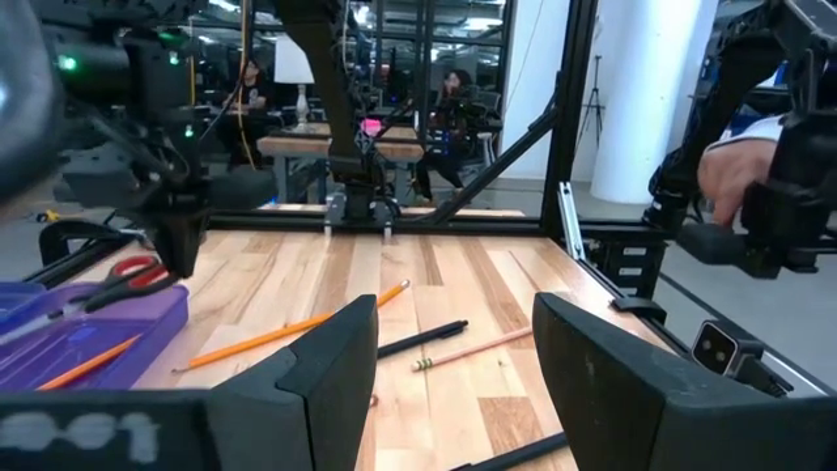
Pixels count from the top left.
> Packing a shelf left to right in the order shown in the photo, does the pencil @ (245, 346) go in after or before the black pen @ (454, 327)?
before
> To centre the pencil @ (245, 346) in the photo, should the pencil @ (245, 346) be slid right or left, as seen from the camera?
right
